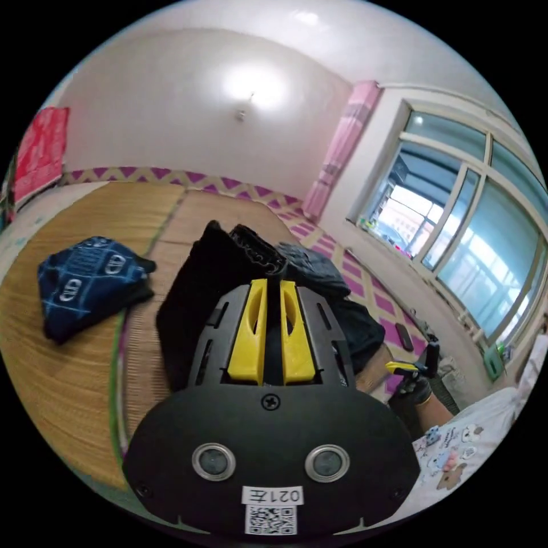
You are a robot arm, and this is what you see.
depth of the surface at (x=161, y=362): 0.3 m.
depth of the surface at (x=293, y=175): 1.8 m.
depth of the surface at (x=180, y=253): 0.6 m.
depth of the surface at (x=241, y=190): 1.8 m.
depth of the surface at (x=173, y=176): 1.4 m.
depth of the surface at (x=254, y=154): 1.5 m.
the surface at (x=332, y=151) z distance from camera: 1.6 m.
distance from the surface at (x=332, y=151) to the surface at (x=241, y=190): 1.2 m.
